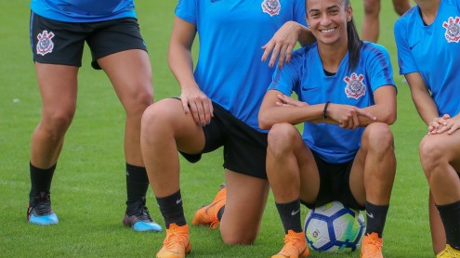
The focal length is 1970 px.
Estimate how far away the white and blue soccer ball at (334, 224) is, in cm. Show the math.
Edges: (304, 227), (365, 227)
True span ≈ 29.6 cm
Span in pixels = 365 - 304 = 61 px
Depth = focal length * true span / span in pixels = 1970 * 29.6 / 61 = 955.9 cm
